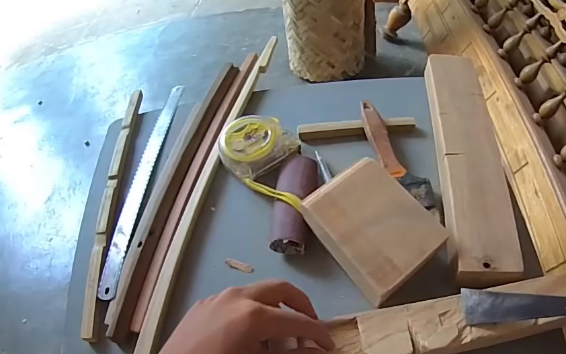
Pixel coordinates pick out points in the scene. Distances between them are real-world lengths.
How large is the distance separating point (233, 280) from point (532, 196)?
1.724 ft

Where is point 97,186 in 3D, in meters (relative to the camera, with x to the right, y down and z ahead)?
(-0.213, 0.002, 0.442)

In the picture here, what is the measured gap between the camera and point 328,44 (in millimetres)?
1168

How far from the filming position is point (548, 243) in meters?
0.544

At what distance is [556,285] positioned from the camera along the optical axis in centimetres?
26.2

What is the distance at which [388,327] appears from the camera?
27.2 centimetres

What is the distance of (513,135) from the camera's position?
2.240ft

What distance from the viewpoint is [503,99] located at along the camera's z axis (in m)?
0.726

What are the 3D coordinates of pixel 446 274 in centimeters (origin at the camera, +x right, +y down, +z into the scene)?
(14.0, 8.2, 32.9)

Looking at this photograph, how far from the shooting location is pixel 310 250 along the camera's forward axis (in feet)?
1.171

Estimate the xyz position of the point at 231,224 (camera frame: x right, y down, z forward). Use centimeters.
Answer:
(-4.9, 4.4, 39.2)

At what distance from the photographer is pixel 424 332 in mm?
266

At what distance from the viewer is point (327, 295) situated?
332 mm
